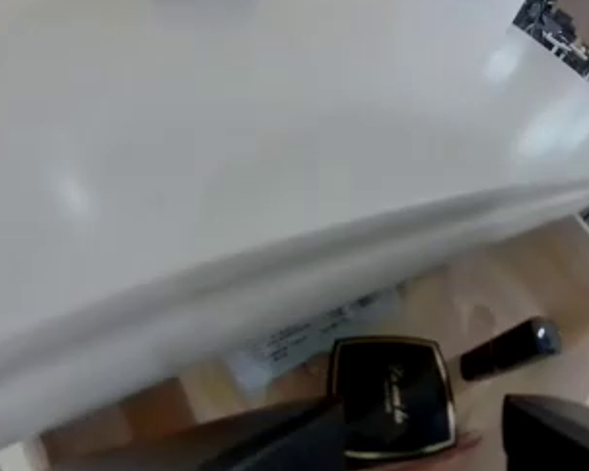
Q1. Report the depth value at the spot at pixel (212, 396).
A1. 15.1 centimeters

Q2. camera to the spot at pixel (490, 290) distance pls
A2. 19.3 centimeters

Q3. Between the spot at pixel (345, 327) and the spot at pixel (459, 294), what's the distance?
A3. 9.4 centimeters

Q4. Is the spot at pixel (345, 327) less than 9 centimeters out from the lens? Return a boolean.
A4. false

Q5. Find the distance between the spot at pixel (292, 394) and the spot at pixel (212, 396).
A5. 4.2 centimeters

